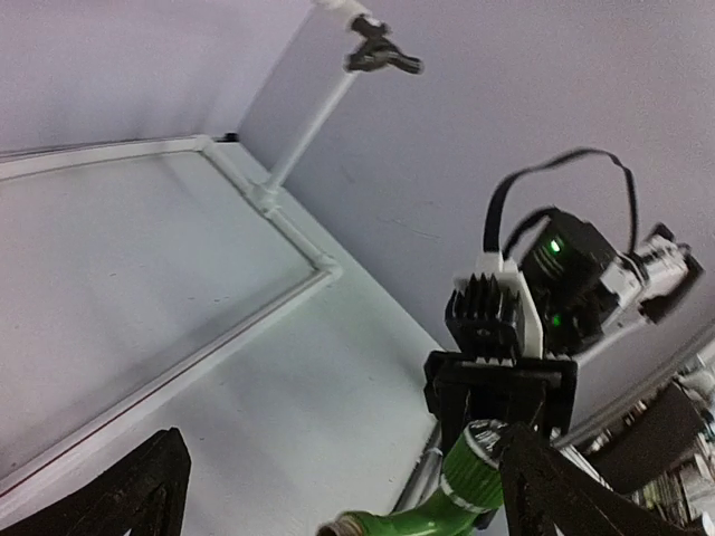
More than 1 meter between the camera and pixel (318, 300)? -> no
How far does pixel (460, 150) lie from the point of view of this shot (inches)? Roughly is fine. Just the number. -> 26
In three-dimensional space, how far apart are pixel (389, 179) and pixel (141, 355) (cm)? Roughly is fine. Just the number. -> 56
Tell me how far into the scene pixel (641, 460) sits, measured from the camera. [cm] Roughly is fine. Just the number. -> 100
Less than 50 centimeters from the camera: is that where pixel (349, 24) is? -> yes
